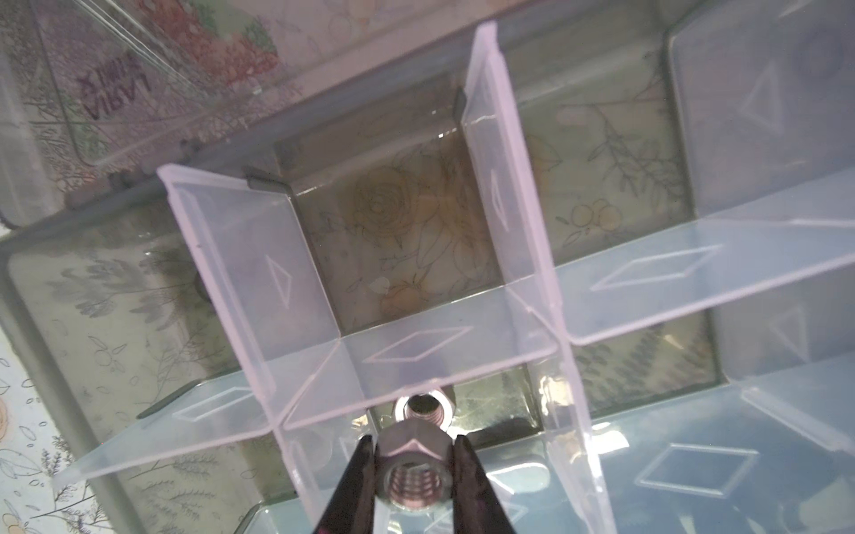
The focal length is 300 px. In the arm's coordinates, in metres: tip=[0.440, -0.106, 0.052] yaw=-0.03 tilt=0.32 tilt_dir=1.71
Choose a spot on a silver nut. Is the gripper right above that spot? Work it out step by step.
Silver nut: at (411, 481)
Where the gripper would land: (418, 445)
Offset right in the picture ≈ -0.002 m
Offset up in the picture ≈ -0.004 m
Picture right, in the arm's axes = (cos(yaw), sin(yaw)) = (cos(-0.03), sin(-0.03)) = (1.000, -0.030)
Picture up, in the arm's axes = (-sin(yaw), cos(yaw)) = (0.030, 1.000)
Move = offset right × picture right + offset up × picture up = -0.002 × (1.000, -0.030) + (-0.004) × (0.030, 1.000) = (-0.002, -0.004) m
Target = tip + move = (0.440, -0.106) + (-0.002, -0.004) = (0.438, -0.110) m
Length of the move = √((-0.002)² + (-0.004)²) = 0.004 m
Lined up (within 0.02 m)? 0.004 < 0.02, so yes
